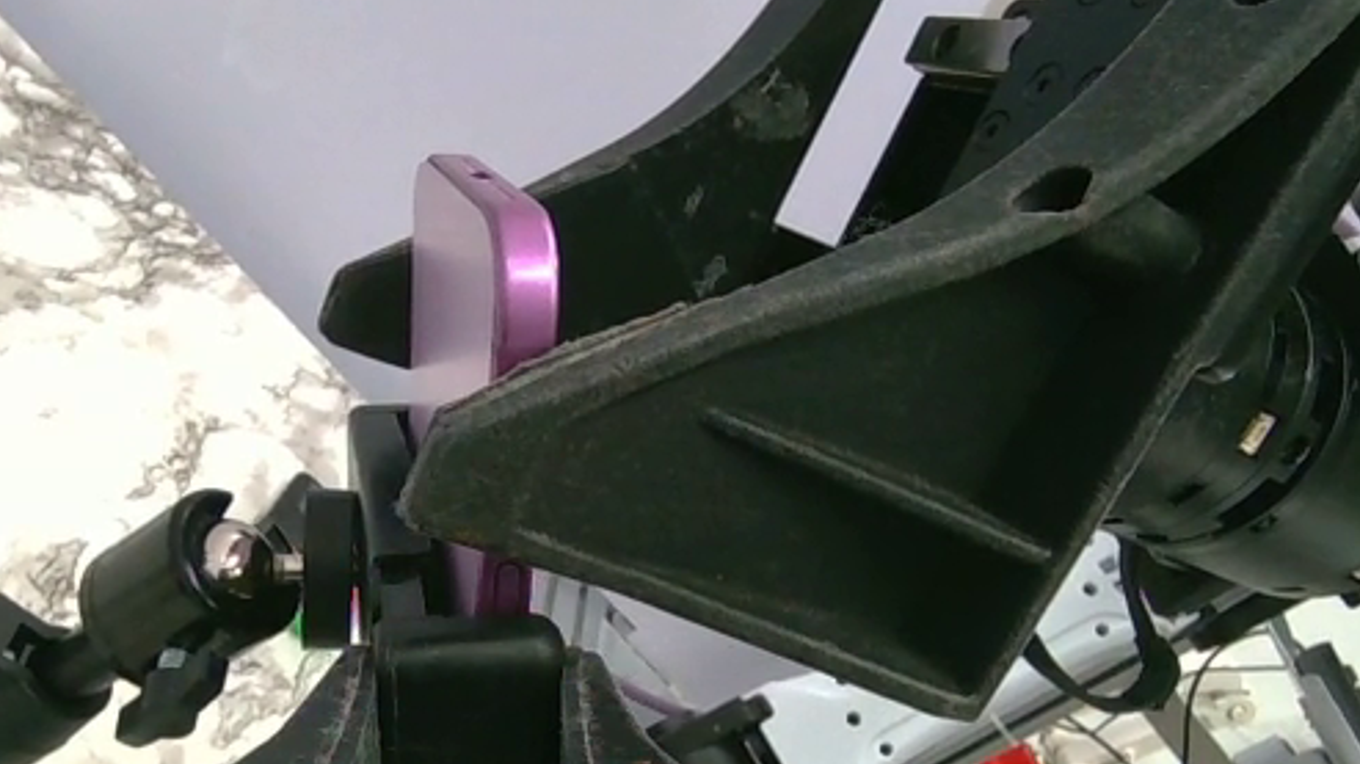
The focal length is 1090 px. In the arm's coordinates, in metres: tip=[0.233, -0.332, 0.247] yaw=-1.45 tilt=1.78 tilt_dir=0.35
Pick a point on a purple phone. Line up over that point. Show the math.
Purple phone: at (481, 235)
Where the gripper would land: (476, 674)
Offset right in the picture ≈ -0.040 m
Offset up in the picture ≈ 0.015 m
Picture right, in the arm's axes = (cos(yaw), sin(yaw)) = (cos(-1.45), sin(-1.45)) = (0.121, -0.993)
Picture up, in the arm's axes = (-sin(yaw), cos(yaw)) = (0.993, 0.121)
Move = offset right * picture right + offset up * picture up = -0.040 * (0.121, -0.993) + 0.015 * (0.993, 0.121) = (0.010, 0.042) m
Goal = tip + move = (0.233, -0.332) + (0.010, 0.042) = (0.243, -0.290) m
Length of the move = sqrt(0.010^2 + 0.042^2) = 0.043 m
Lined up before moving (within 0.02 m)? 0.043 >= 0.02, so no
